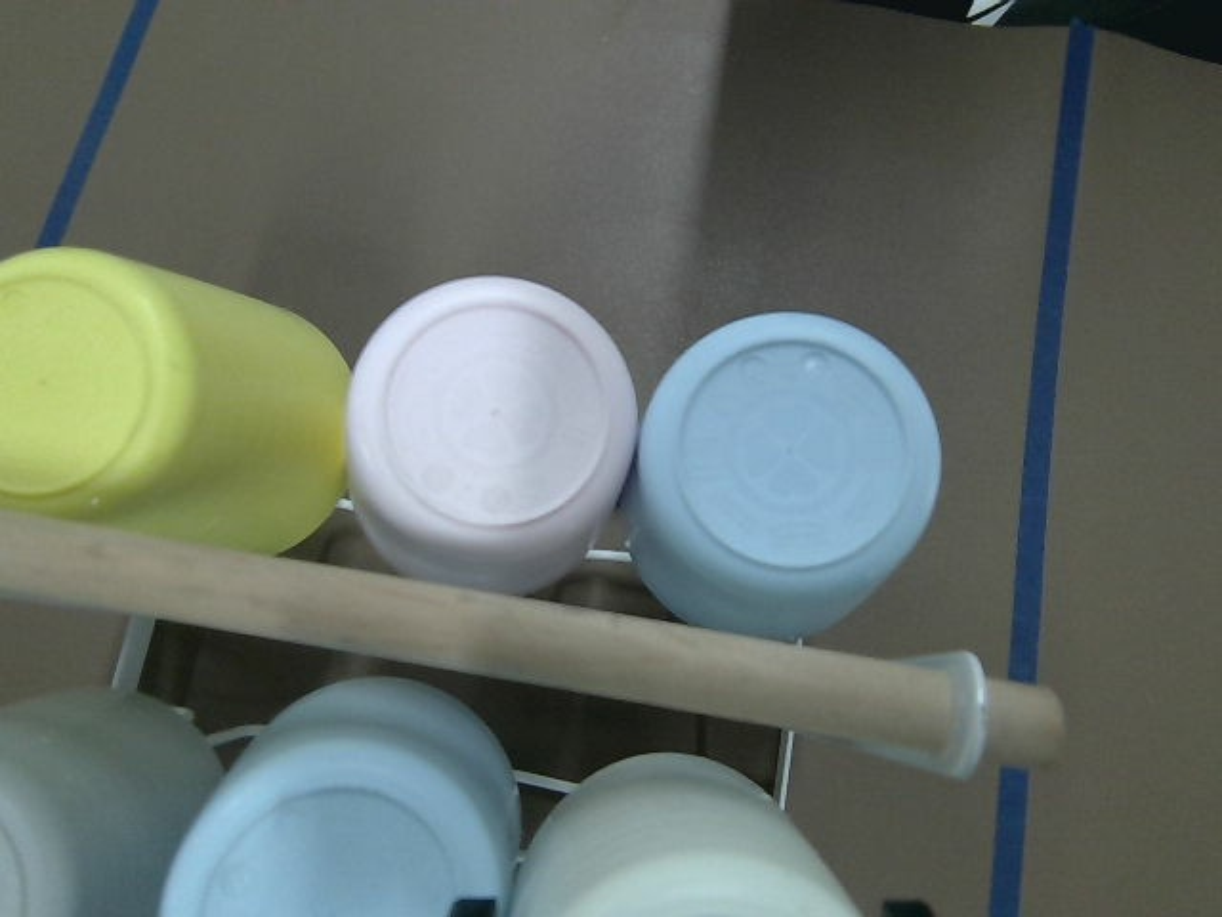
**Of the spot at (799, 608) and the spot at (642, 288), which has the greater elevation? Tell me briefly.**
It's the spot at (799, 608).

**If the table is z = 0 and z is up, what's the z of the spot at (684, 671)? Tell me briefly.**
It's 175 millimeters up.

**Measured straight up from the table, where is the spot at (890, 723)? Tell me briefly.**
It's 175 millimeters up.

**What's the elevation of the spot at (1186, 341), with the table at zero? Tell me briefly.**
It's 0 millimeters up.

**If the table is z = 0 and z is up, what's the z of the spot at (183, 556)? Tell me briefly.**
Its height is 174 millimeters.

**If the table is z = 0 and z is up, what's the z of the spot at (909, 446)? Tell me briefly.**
Its height is 161 millimeters.

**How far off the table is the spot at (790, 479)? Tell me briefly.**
Its height is 160 millimeters.

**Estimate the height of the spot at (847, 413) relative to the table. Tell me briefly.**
Its height is 161 millimeters.

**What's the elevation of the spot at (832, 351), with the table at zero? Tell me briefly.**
It's 162 millimeters up.

